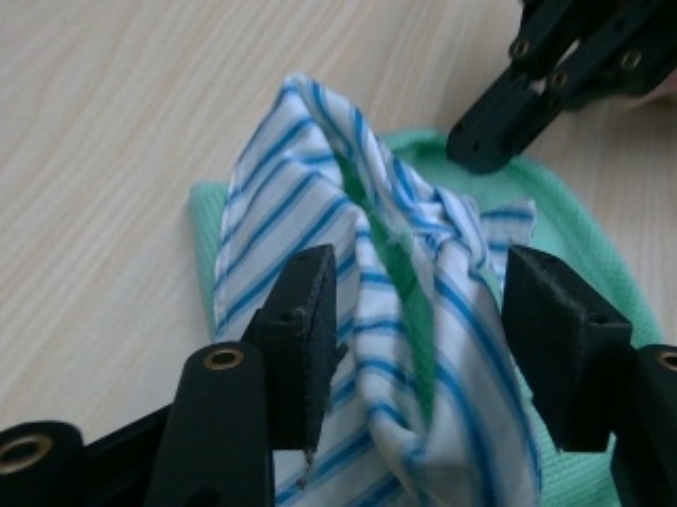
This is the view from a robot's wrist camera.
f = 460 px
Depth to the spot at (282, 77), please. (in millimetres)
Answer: 238 mm
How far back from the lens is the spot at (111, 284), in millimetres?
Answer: 183 mm
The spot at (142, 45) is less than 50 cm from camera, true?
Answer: Yes
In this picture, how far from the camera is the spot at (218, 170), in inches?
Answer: 8.2 in
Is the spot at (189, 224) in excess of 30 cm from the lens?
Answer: No
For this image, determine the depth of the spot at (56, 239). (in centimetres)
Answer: 19.1 cm
